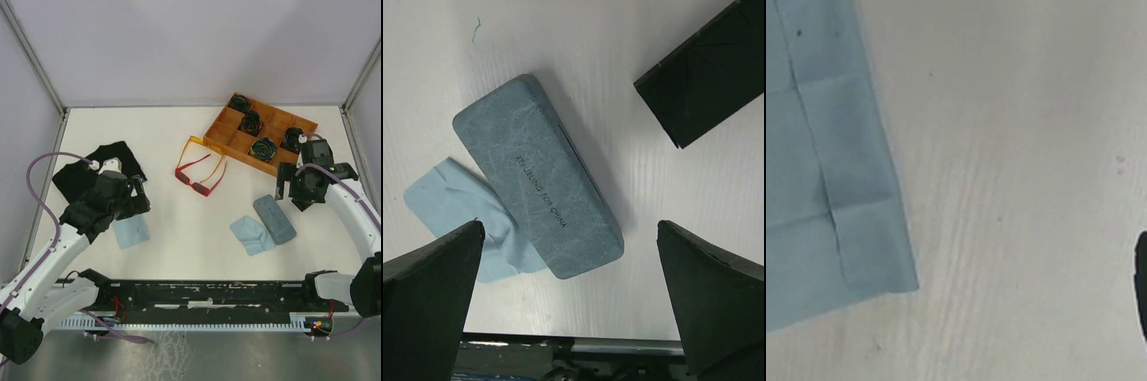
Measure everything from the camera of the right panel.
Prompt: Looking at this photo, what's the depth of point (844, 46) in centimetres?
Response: 25.8 centimeters

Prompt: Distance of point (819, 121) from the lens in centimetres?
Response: 26.2 centimeters

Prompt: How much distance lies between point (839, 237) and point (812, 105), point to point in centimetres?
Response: 5.3 centimeters

